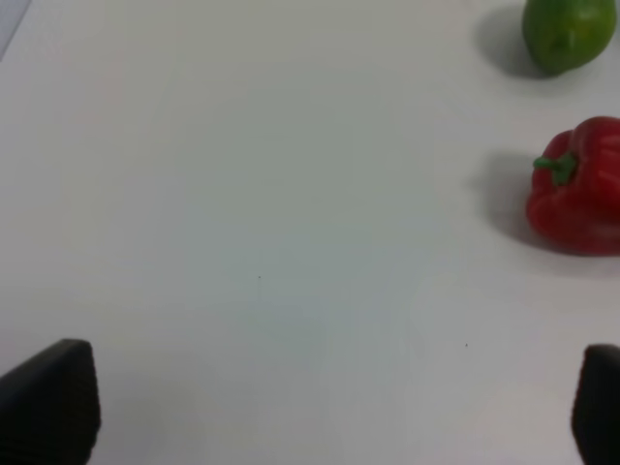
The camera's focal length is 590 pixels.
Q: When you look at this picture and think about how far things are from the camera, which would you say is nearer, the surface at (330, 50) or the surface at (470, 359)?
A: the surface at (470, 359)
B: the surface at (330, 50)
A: A
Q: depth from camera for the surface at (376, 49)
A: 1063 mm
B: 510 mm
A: B
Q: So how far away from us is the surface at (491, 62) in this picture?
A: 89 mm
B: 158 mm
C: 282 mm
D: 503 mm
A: D
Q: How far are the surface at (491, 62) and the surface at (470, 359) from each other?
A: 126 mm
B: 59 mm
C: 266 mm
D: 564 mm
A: C
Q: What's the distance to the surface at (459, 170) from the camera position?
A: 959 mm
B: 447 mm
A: B
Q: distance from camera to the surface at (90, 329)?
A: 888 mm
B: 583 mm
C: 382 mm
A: C
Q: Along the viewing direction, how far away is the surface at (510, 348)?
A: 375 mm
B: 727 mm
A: A
